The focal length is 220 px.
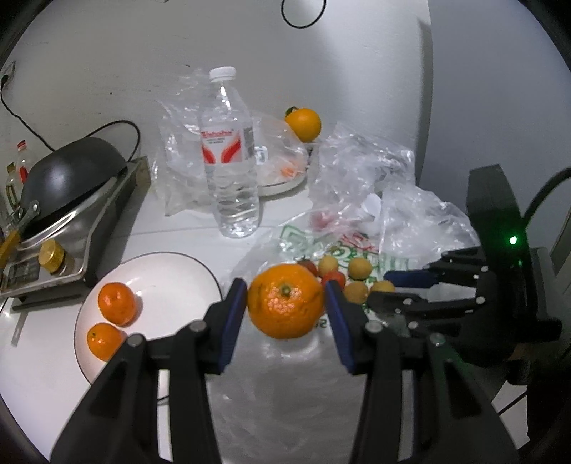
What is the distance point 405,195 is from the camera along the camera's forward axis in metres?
0.26

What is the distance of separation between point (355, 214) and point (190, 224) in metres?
0.26

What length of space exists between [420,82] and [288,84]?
0.57 m

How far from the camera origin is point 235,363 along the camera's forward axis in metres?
0.16

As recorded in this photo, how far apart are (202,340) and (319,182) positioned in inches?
9.64

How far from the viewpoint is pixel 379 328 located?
74 millimetres

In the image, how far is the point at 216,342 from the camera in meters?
0.07

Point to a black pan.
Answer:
[67, 171]

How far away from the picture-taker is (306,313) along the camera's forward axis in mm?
106

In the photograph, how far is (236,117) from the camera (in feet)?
0.72

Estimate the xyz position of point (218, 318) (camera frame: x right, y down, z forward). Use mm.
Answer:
(-27, 37, 84)

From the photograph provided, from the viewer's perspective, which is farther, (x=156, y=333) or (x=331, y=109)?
(x=331, y=109)

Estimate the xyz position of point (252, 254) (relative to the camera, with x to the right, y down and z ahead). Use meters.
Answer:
(-0.031, 0.024, 0.216)

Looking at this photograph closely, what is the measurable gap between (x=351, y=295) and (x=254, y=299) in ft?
0.39

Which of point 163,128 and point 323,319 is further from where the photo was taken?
point 163,128

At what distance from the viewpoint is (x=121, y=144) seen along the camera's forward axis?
0.44 meters

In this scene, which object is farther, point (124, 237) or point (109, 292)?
point (124, 237)

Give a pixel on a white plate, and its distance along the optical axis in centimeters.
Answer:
[171, 281], 22.1 centimeters

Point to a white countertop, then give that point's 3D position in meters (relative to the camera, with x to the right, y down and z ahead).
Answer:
[200,235], at (-0.126, 0.007, 0.314)

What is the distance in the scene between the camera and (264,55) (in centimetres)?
44.5

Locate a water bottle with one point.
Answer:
(230, 157)
